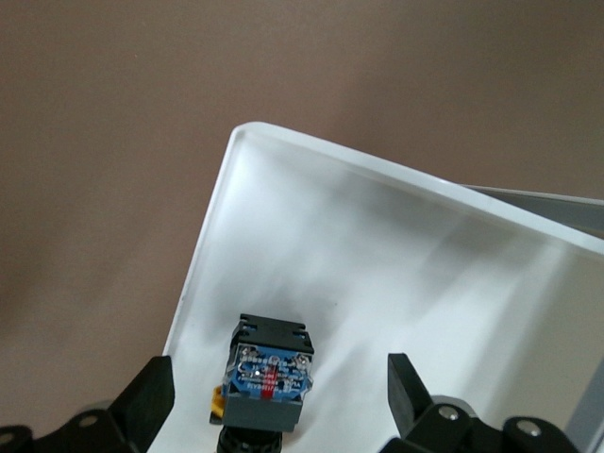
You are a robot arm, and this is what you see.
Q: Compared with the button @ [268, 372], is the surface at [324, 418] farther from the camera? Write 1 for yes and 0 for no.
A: 1
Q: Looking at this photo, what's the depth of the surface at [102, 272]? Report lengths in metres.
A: 0.370 m
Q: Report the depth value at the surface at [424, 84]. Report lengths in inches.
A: 14.6 in
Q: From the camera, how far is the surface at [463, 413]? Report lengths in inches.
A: 4.1 in
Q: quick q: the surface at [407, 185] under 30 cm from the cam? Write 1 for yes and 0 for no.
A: 1
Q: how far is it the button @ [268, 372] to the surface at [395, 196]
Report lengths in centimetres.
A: 9.4 cm
